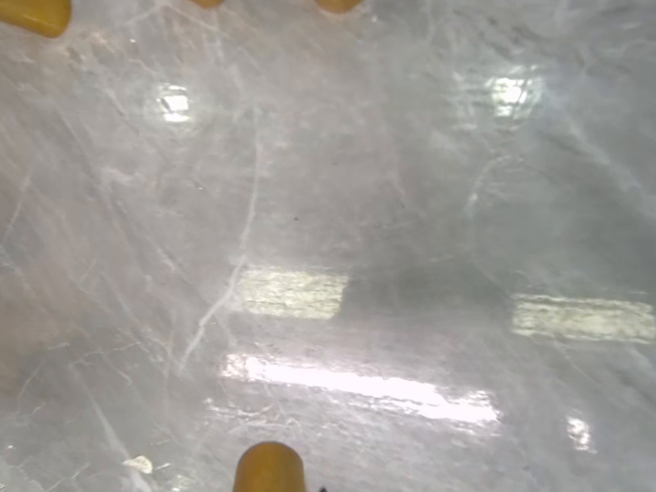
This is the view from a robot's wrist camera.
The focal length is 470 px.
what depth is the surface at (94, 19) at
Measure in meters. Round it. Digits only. 0.16
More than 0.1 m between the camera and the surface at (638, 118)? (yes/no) Yes.
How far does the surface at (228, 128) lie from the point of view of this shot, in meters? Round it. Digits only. 0.16
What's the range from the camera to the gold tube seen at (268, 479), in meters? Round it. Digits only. 0.10
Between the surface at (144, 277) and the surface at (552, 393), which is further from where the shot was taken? surface at (144, 277)
